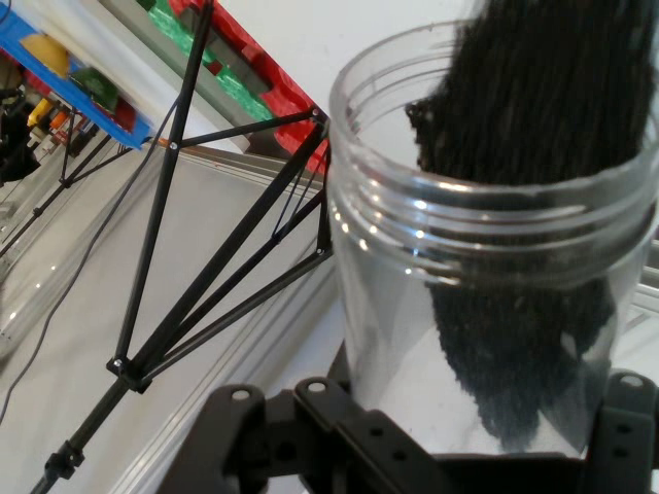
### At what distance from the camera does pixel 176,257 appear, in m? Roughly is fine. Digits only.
1.84

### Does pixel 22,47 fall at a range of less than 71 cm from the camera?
no

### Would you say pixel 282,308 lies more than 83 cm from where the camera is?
yes

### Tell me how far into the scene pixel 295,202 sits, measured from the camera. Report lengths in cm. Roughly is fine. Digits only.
131

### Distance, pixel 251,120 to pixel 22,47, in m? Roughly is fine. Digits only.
0.89

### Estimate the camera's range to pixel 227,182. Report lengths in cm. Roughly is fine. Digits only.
190

